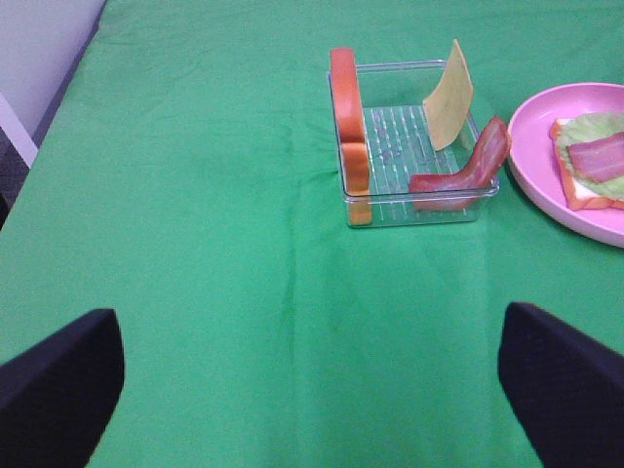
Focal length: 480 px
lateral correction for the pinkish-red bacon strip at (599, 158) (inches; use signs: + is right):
11
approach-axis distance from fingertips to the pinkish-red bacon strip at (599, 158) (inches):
13
